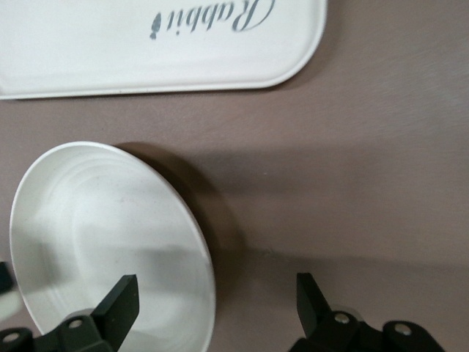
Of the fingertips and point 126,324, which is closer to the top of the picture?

The fingertips.

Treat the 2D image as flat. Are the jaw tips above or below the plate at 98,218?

Below.

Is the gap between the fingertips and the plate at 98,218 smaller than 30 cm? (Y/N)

Y.

